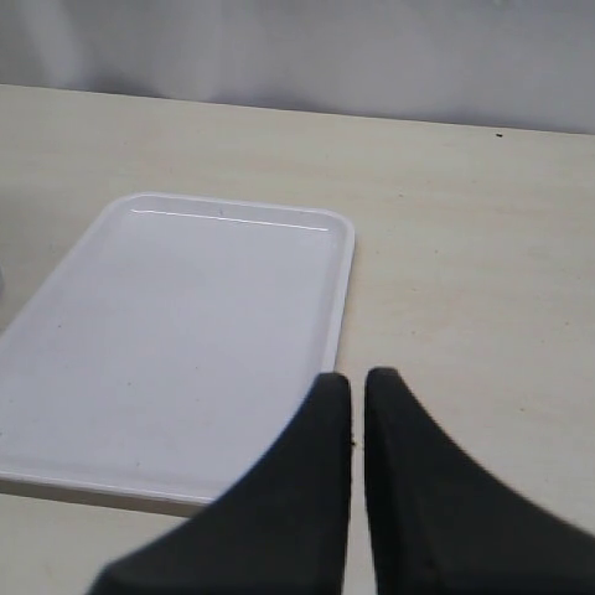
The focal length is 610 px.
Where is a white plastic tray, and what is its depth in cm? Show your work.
Position in the image: (174, 343)
Edge pixels: (11, 326), (332, 366)
Apparent size = sqrt((332 - 11)**2 + (366 - 326)**2) = 323 px
Real size ~ 20.7 cm
Depth = focal length * real size / apparent size = 610 * 20.7 / 323 = 39.1 cm
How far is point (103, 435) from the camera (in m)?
0.337
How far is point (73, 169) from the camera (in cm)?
57.3
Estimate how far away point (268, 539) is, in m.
0.061
